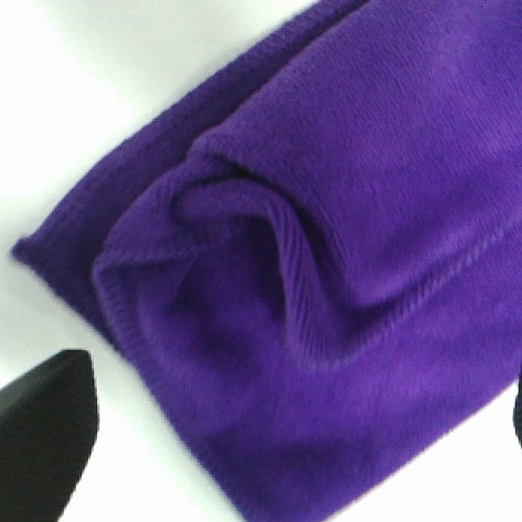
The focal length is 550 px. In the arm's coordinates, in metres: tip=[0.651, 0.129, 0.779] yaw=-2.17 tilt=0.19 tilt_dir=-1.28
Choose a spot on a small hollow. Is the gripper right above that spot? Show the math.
Small hollow: pixel (249, 239)
Going straight down, the gripper lands at: (285, 311)
Gap right in the image ~ -0.011 m
Gap up in the image ~ 0.019 m
Image right, in the arm's axes = (cos(yaw), sin(yaw)) = (cos(-2.17), sin(-2.17)) = (-0.564, -0.826)
Image up, in the arm's axes = (-sin(yaw), cos(yaw)) = (0.826, -0.564)
Move = gap right * image right + gap up * image up = -0.011 * (-0.564, -0.826) + 0.019 * (0.826, -0.564) = (0.022, -0.002) m
Goal = tip + move = (0.651, 0.129) + (0.022, -0.002) = (0.673, 0.127) m
Distance to move = sqrt(0.022**2 + (-0.002)**2) = 0.022 m
Lined up (within 0.02 m)? 0.022 >= 0.02, so no
